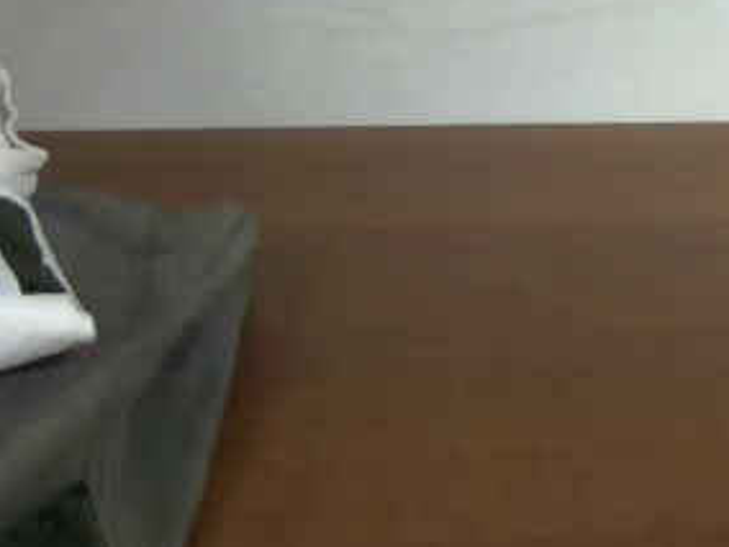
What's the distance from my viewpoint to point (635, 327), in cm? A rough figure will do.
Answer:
It's 40 cm away.
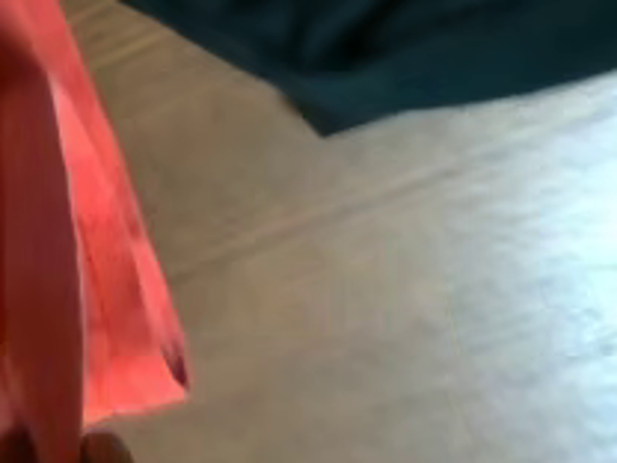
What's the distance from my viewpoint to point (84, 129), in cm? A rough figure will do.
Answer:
It's 17 cm away.
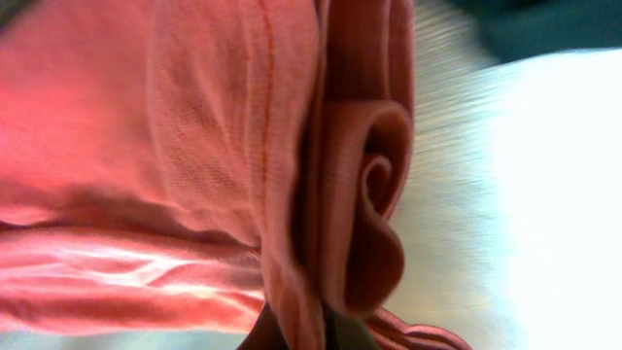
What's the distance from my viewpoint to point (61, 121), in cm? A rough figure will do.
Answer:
It's 13 cm away.
